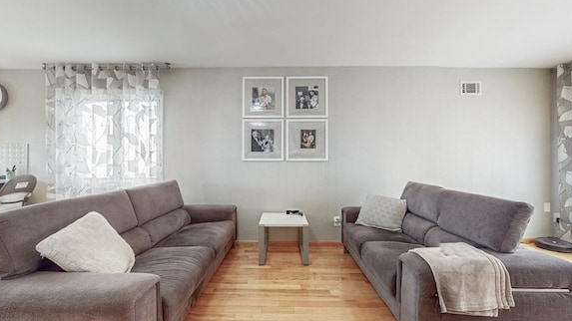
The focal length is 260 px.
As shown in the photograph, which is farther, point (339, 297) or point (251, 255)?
point (251, 255)

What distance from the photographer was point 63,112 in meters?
3.42

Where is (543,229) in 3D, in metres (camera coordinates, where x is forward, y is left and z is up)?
(3.74, -3.61, -0.97)

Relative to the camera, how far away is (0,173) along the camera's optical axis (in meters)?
3.57

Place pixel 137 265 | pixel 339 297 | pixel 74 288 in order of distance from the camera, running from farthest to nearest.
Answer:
1. pixel 339 297
2. pixel 137 265
3. pixel 74 288

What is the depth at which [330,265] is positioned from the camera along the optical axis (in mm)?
2962

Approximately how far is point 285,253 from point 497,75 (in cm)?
384

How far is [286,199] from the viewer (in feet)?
12.1

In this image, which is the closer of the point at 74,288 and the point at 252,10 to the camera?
the point at 74,288

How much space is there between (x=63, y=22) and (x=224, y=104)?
1.84 meters

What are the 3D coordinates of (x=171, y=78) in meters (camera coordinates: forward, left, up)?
(3.63, 1.63, 1.17)

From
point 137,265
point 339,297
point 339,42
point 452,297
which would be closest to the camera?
point 452,297

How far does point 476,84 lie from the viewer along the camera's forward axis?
3706 millimetres

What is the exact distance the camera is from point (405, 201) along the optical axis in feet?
10.1

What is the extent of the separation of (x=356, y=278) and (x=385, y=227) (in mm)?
676

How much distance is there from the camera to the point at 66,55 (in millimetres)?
3143

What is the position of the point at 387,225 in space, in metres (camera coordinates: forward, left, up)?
(2.96, -1.14, -0.73)

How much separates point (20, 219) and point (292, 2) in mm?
2361

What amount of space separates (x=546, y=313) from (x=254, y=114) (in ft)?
10.7

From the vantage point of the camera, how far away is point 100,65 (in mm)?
3428

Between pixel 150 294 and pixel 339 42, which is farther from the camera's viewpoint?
pixel 339 42

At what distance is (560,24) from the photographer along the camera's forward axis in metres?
2.53

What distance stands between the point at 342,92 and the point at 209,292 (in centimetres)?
295
